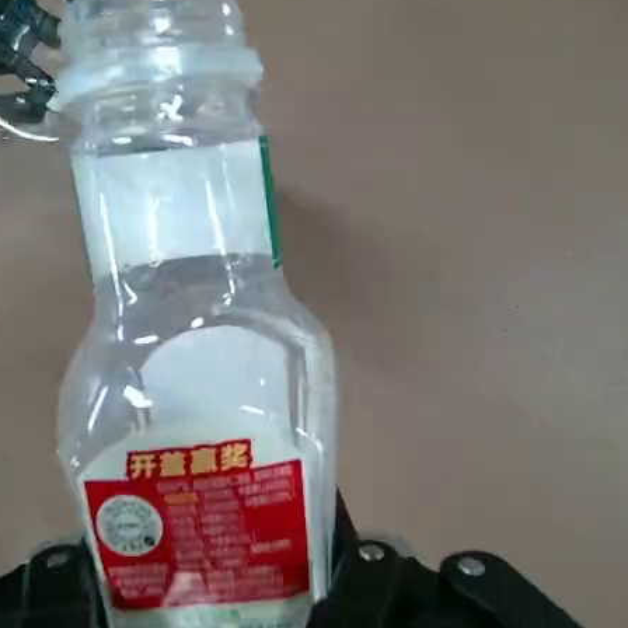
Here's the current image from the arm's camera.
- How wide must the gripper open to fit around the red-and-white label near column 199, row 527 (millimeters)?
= 40
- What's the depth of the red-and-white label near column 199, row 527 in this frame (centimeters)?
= 10.1
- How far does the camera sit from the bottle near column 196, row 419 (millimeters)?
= 99
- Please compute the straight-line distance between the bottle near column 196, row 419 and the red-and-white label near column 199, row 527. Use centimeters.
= 2.1
